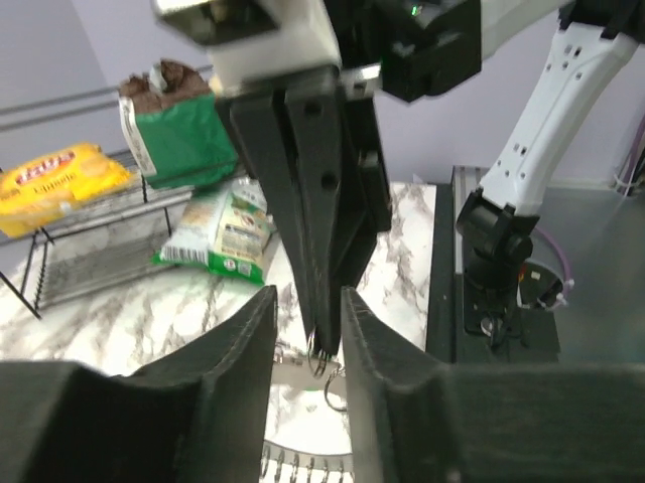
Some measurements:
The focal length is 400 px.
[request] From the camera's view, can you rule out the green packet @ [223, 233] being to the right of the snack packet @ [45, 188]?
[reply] no
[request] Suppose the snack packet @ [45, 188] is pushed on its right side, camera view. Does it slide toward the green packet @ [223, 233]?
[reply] no
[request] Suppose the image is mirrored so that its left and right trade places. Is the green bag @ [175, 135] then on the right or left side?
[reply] right
